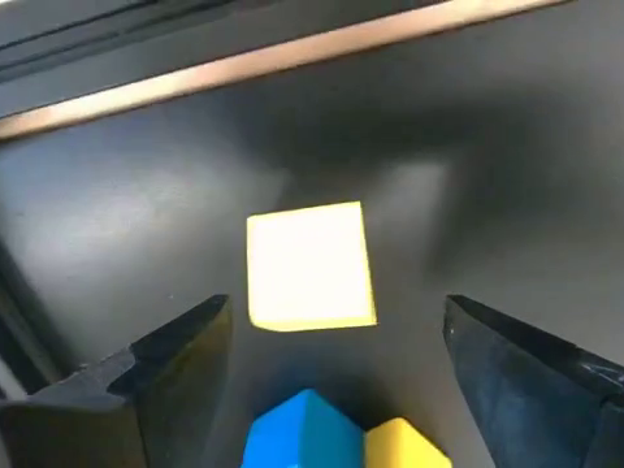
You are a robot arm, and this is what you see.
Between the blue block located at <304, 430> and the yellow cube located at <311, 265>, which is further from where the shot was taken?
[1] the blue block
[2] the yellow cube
[1] the blue block
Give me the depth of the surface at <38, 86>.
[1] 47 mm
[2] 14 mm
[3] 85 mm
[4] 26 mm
[3] 85 mm
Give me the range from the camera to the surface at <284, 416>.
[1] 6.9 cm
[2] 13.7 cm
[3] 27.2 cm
[2] 13.7 cm
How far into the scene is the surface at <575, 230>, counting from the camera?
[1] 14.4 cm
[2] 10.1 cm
[2] 10.1 cm
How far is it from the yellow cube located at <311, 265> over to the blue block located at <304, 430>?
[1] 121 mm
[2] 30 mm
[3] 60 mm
[3] 60 mm
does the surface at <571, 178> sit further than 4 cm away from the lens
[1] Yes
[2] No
[1] Yes
